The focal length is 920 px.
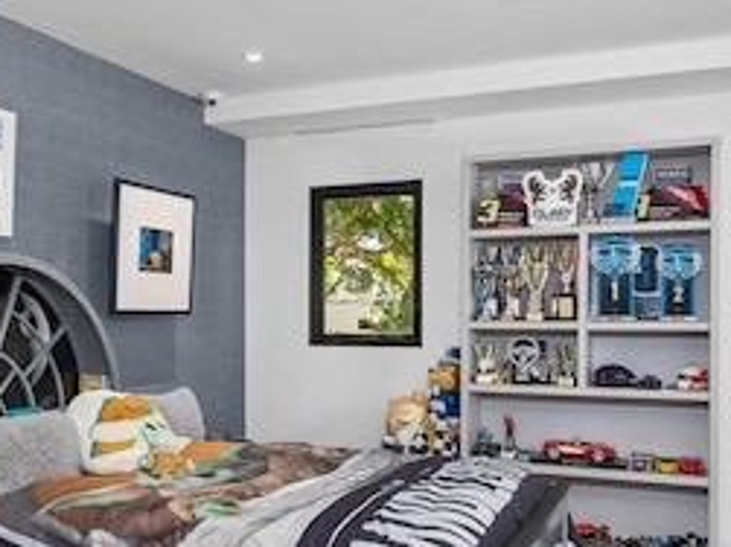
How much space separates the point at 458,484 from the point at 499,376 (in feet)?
6.60

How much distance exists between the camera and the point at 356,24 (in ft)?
13.1

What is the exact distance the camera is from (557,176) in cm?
499

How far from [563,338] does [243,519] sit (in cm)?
292

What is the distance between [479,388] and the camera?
15.8ft

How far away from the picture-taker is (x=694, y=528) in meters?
4.76

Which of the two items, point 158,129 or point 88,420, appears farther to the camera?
point 158,129

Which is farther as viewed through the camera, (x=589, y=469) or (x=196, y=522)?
(x=589, y=469)

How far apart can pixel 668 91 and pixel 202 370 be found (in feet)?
9.35

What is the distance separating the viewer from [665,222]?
4.57 meters

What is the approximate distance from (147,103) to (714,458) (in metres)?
3.25

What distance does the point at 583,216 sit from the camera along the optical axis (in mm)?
4851

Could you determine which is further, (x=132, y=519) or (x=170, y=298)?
(x=170, y=298)

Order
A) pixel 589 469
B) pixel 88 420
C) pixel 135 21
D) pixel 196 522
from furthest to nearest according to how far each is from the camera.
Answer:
1. pixel 589 469
2. pixel 135 21
3. pixel 88 420
4. pixel 196 522

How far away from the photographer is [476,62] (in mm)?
4597

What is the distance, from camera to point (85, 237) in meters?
4.18

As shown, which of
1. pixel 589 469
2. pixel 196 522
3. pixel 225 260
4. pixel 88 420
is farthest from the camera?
pixel 225 260

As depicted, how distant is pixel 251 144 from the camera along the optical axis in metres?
5.71

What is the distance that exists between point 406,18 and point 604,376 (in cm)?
207

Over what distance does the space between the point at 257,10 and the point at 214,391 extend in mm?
2378

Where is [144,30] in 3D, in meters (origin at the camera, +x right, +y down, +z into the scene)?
(-0.97, -1.05, 3.98)

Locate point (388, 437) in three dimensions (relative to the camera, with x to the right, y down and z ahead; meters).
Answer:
(0.11, 0.90, 5.02)

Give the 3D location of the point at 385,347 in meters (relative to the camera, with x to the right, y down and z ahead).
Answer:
(0.10, 0.44, 5.40)
